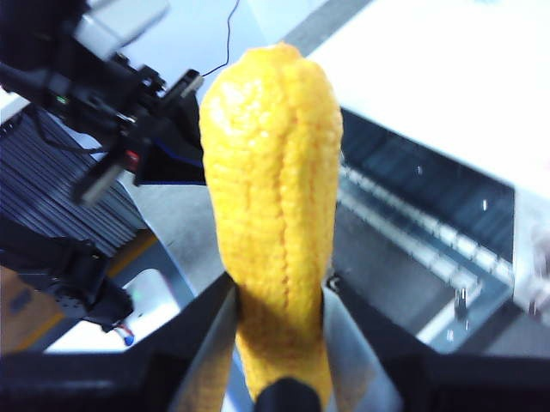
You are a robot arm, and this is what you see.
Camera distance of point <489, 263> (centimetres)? 42.8 cm
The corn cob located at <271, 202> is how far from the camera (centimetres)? 10.0 cm
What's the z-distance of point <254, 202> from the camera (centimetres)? 10.1 cm
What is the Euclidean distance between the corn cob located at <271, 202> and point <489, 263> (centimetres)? 40.7 cm
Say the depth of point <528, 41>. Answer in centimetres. 34.2 cm
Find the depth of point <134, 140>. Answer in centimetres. 29.3 cm
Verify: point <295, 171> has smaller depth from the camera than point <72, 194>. Yes
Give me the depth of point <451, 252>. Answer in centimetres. 46.2 cm
